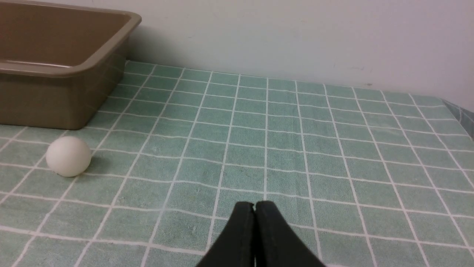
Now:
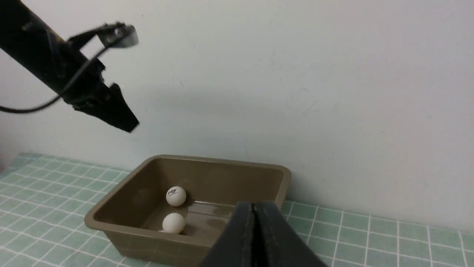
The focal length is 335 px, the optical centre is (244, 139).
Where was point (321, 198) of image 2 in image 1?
[187, 57]
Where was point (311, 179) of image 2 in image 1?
[175, 32]
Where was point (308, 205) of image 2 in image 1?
[173, 67]
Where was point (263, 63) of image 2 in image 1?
out of view
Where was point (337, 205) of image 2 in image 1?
[206, 65]
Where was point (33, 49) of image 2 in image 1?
moved
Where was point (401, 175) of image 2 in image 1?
[272, 20]
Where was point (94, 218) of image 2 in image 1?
out of view
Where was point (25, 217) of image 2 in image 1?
out of view
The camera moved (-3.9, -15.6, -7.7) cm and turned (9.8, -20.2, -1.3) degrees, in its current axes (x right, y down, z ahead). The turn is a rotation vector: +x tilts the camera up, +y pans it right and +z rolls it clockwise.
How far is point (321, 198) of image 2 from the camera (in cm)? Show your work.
In image 1: (187, 57)
Lens distortion: small
Without the rotation = (187, 57) rotated by (-9.8, 20.2, 1.3) degrees = (308, 116)
Disparity in y = 116 − 198 = -82 px
Pixels from centre = 116 − 139 = -23 px
Depth = (focal length × move down − pixels from centre × move ahead) / disparity = (335 × (-15.6) − (-23) × (-7.7)) / (-82) = (-5226 − 177.1) / (-82) = -5403.1 / (-82) = 65.9 cm
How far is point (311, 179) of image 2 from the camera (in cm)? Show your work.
In image 1: (175, 32)
Lens distortion: small
Without the rotation = (175, 32) rotated by (-9.8, 20.2, 1.3) degrees = (297, 93)
Disparity in y = 93 − 179 = -86 px
Pixels from centre = 93 − 139 = -46 px
Depth = (focal length × move down − pixels from centre × move ahead) / disparity = (335 × (-15.6) − (-46) × (-7.7)) / (-86) = (-5226 − 354.2) / (-86) = -5580.2 / (-86) = 64.9 cm
